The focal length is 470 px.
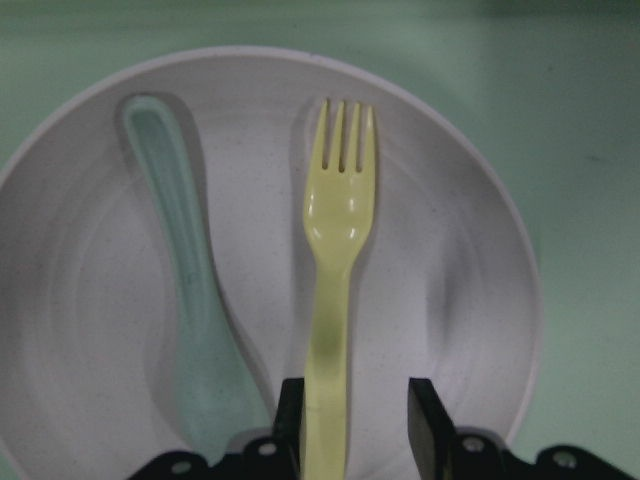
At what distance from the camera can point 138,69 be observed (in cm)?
13.6

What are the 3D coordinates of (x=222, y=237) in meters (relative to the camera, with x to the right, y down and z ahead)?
(-0.036, -0.001, 0.169)

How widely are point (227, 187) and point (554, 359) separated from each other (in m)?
0.15

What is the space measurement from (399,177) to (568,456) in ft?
0.32

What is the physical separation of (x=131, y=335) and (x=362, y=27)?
5.51 inches

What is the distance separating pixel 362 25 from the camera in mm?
161

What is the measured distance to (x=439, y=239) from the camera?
17.1 cm

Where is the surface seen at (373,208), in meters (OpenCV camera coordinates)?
(0.018, -0.011, 0.164)

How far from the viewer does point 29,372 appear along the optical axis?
168mm

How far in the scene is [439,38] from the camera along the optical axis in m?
0.16

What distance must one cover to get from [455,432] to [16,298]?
14.9 centimetres

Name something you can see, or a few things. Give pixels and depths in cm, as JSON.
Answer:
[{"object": "fork", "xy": [335, 251], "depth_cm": 16.4}]

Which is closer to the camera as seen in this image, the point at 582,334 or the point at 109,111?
the point at 109,111

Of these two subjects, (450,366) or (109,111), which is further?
(450,366)

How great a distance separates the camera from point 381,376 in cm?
18.7

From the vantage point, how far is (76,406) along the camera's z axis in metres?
0.17

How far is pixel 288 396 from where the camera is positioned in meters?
0.14

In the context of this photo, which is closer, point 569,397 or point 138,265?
point 138,265
